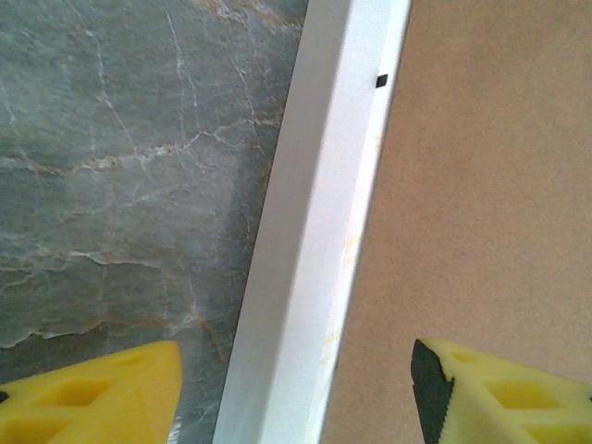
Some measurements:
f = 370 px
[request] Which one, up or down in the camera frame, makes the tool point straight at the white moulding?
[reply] Up
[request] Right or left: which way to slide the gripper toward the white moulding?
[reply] Right
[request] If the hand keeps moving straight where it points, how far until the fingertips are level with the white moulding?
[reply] 2.1 inches
